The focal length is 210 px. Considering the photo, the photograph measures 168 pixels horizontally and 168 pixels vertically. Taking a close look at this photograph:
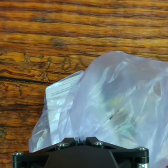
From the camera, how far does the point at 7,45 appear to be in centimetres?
44.0

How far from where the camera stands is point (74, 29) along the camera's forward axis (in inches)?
17.77

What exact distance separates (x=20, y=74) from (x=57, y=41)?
4.09 inches

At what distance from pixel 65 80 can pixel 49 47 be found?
0.083m

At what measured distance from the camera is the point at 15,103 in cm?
43.3

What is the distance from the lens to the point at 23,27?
44.5 cm

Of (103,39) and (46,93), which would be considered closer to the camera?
(46,93)

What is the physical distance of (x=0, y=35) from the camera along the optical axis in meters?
0.441

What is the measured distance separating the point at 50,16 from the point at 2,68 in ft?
0.484

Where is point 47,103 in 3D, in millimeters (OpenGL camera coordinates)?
(-70, -37, -402)

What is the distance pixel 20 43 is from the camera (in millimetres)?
442

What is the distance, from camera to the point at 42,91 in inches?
17.24

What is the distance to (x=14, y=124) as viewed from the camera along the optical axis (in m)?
0.430

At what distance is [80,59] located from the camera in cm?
44.8

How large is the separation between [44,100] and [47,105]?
0.101 ft

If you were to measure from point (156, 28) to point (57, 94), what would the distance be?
25.7 centimetres

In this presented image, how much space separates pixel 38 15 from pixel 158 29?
26.1 cm

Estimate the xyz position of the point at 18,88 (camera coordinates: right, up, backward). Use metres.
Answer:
(-0.135, -0.009, -0.435)

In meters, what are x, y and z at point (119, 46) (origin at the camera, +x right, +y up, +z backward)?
(0.076, 0.081, -0.455)
